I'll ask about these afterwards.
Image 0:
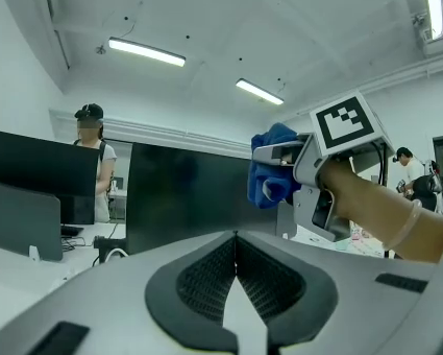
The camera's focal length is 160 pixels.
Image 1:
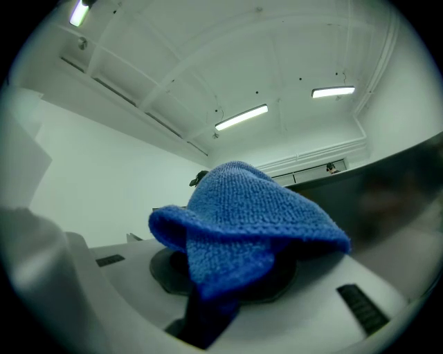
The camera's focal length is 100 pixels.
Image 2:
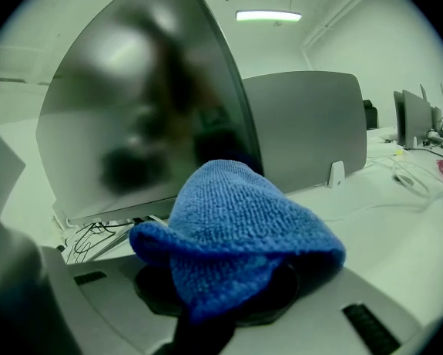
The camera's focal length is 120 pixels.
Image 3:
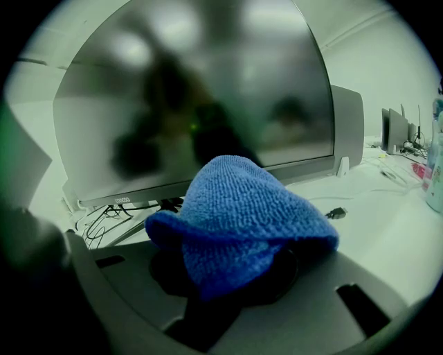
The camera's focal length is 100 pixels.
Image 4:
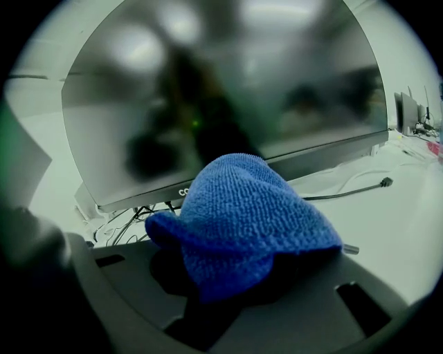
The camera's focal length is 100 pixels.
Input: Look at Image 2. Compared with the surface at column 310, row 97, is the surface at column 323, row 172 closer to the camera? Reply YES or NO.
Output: NO.
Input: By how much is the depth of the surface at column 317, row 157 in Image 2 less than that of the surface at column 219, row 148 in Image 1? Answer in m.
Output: 3.62 m.
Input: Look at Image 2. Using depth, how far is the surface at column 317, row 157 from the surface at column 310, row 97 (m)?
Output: ~0.12 m.
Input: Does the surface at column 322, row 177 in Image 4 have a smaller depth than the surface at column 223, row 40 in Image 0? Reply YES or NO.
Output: YES.
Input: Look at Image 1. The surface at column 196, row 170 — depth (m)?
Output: ~3.02 m.
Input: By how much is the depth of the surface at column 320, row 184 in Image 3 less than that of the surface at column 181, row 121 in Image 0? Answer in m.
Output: 3.19 m.
